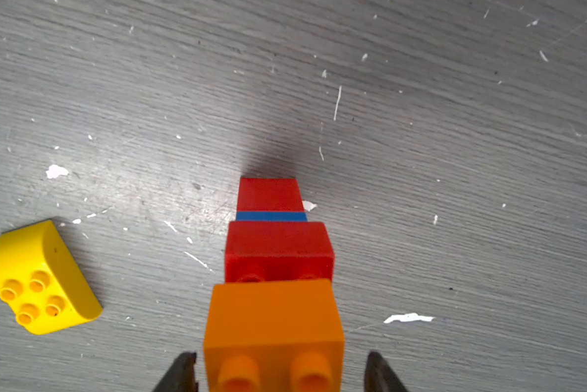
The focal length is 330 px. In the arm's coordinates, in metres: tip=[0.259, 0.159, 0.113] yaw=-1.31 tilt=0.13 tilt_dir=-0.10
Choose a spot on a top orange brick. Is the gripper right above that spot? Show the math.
Top orange brick: pixel (274, 330)
Spot straight below the gripper: (287, 368)
Error right in the picture ≈ -0.003 m
Error up in the picture ≈ 0.026 m
Picture right, in the arm's axes = (cos(yaw), sin(yaw)) = (cos(-1.31), sin(-1.31)) = (0.258, -0.966)
Picture up, in the arm's axes = (-sin(yaw), cos(yaw)) = (0.966, 0.258)
Move = error right × picture right + error up × picture up = -0.003 × (0.258, -0.966) + 0.026 × (0.966, 0.258) = (0.024, 0.010) m
Goal = tip + move = (0.259, 0.159) + (0.024, 0.010) = (0.283, 0.169) m
Distance to move = √(0.024² + 0.010²) = 0.026 m
Lined up (within 0.02 m)? 0.026 ≥ 0.02, so no
